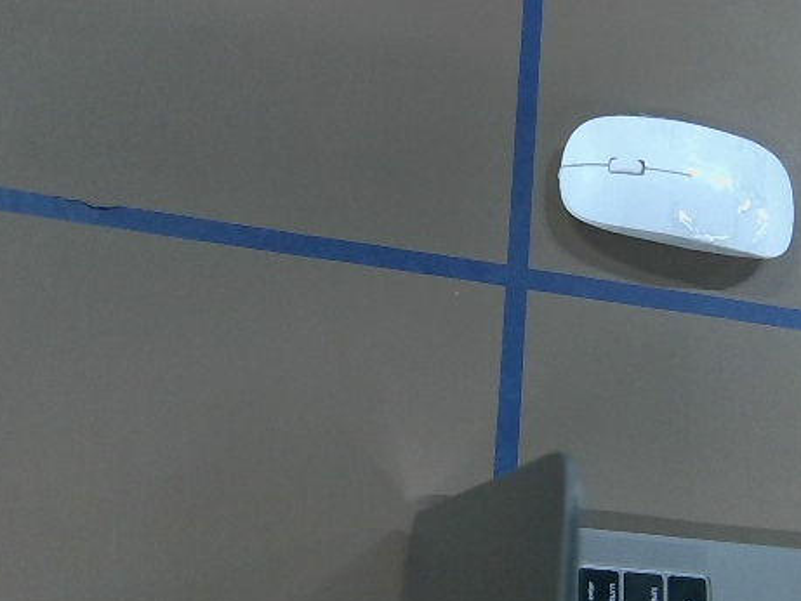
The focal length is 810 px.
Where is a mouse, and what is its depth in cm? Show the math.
Pixel: (659, 179)
Edges: (561, 157), (792, 208)
Size in pixels = sqrt((792 - 561)**2 + (208 - 157)**2) = 237 px
Real size ~ 11.1 cm
Depth = focal length * real size / size in pixels = 810 * 11.1 / 237 = 37.9 cm
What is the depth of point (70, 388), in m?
0.310
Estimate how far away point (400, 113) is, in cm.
36.9
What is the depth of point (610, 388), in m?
0.351
